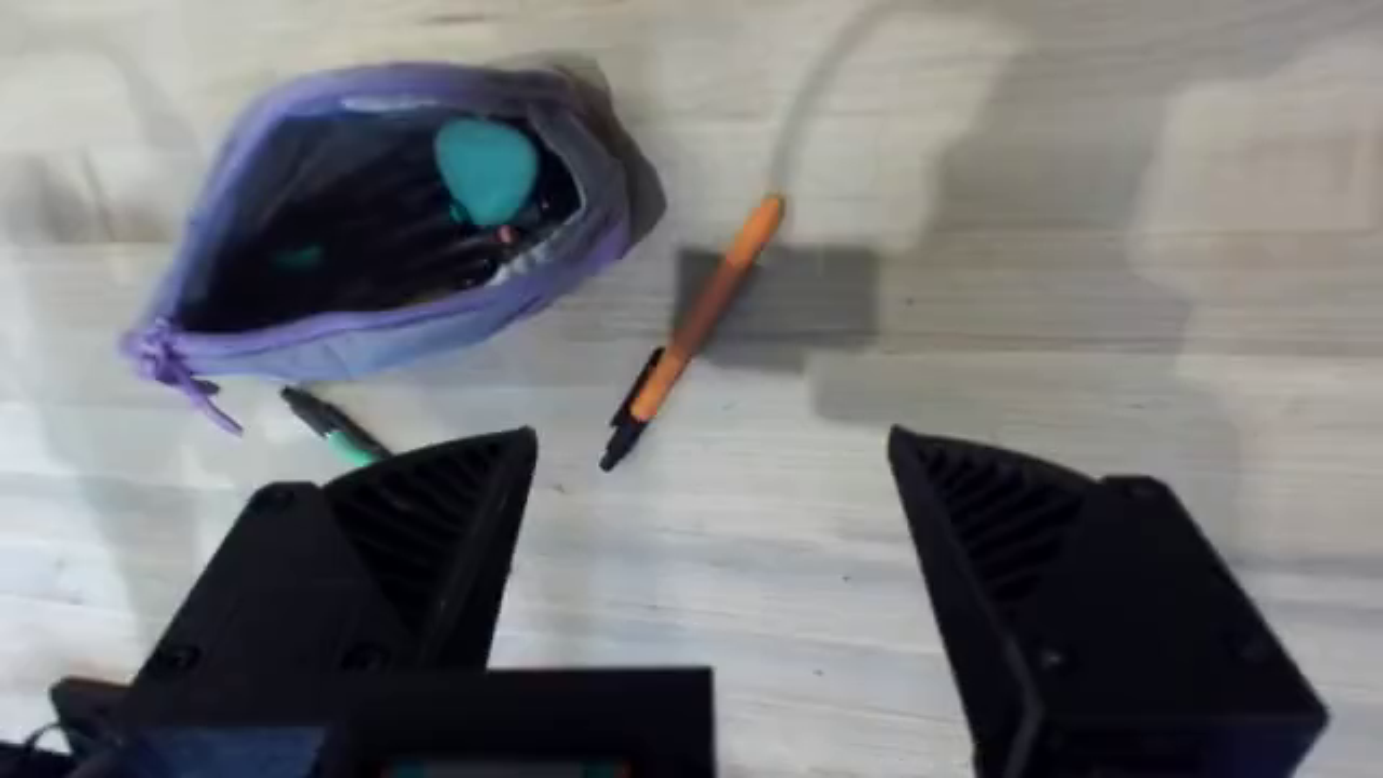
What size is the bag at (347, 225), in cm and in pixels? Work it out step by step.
Actual size ≈ 16.7 cm
Opposite edges: (153, 298), (595, 133)
Apparent size = sqrt((595 - 153)^2 + (298 - 133)^2) = 472 px
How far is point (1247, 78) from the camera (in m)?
0.259
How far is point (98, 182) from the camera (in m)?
0.390
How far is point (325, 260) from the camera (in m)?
0.329
